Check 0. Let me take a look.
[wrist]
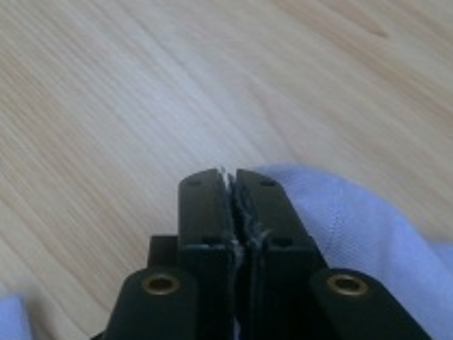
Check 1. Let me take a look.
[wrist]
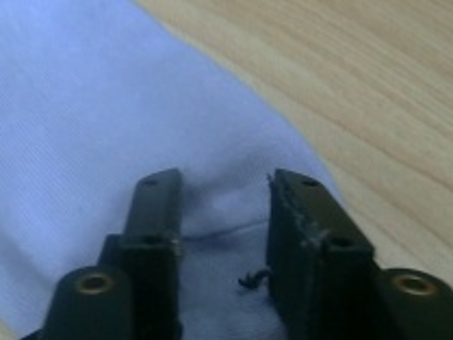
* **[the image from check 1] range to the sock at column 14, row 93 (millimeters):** 110
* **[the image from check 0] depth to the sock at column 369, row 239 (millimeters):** 151
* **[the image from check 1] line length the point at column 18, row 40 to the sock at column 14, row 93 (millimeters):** 19
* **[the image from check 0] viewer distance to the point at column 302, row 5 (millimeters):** 208
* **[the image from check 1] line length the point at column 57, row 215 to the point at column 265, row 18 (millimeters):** 95
